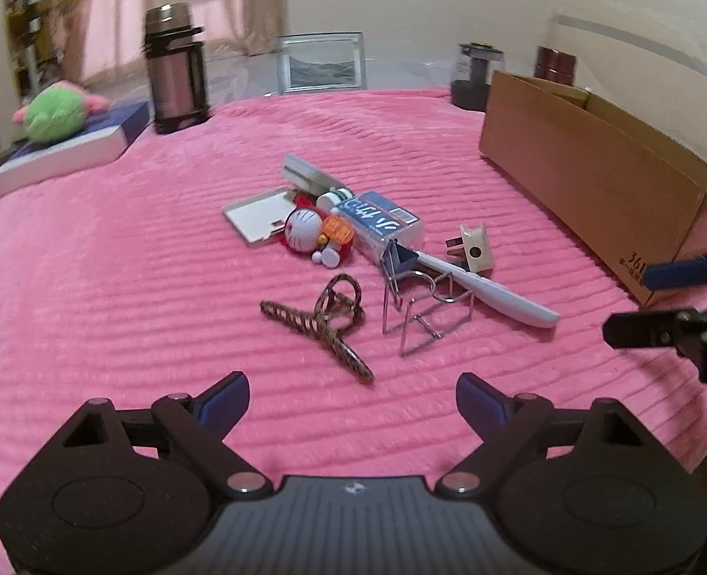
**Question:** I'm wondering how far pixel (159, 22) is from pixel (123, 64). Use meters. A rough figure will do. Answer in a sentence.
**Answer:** A straight line from pixel (123, 64) to pixel (159, 22) would be 1.60 m long.

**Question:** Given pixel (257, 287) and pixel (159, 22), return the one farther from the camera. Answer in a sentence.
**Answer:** In terms of distance to the camera, between pixel (257, 287) and pixel (159, 22) the larger belongs to pixel (159, 22).

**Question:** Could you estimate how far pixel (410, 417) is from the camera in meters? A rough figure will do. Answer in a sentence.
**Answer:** Pixel (410, 417) appears at a camera distance of 0.22 m.

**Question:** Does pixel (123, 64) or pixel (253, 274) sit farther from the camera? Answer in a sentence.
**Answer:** Ranking pixel (123, 64) and pixel (253, 274) by depth, the farther comes out as pixel (123, 64).

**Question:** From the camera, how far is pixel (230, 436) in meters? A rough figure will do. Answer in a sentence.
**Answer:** Along the camera's viewing axis, pixel (230, 436) is 0.21 m out.

